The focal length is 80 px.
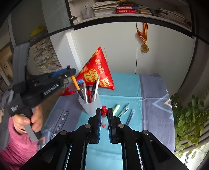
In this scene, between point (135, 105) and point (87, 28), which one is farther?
point (87, 28)

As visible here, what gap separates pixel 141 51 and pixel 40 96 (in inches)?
25.23

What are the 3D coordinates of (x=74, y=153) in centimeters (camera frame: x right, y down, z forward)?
(-2.2, 4.8, 4.3)

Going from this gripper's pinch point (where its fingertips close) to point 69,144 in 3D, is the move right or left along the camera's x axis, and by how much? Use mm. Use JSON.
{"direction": "left", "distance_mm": 34}

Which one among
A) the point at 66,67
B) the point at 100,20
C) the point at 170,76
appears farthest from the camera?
the point at 66,67

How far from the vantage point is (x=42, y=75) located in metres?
0.154

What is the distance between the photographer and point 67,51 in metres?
0.633

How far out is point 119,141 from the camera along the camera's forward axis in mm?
68

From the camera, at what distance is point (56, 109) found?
35.6 cm

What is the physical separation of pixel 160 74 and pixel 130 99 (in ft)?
1.619

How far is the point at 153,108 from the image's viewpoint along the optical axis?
0.934 ft

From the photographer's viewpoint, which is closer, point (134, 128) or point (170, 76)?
point (134, 128)

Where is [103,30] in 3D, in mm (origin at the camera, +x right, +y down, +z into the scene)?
(-3, -431, 483)

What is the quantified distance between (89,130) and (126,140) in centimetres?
3.9

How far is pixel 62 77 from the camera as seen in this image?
14.7 centimetres

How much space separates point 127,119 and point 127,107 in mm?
50

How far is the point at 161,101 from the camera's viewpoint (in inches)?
11.64

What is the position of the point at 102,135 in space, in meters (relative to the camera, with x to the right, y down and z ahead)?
(-0.003, 0.162, 0.254)

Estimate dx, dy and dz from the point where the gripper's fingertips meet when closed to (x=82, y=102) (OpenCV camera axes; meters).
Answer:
(-0.077, 0.009, 0.147)

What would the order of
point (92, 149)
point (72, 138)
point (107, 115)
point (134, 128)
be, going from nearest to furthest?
point (72, 138) → point (107, 115) → point (92, 149) → point (134, 128)

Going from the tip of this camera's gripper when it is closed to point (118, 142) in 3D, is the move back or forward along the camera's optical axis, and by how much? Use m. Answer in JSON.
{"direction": "back", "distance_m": 0.061}

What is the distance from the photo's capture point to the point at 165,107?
271 millimetres

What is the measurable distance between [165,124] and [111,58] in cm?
60.2

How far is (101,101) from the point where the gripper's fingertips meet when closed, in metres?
0.229

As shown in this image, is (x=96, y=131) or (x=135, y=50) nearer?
(x=96, y=131)

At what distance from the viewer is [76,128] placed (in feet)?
0.922

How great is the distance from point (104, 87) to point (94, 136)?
348 millimetres
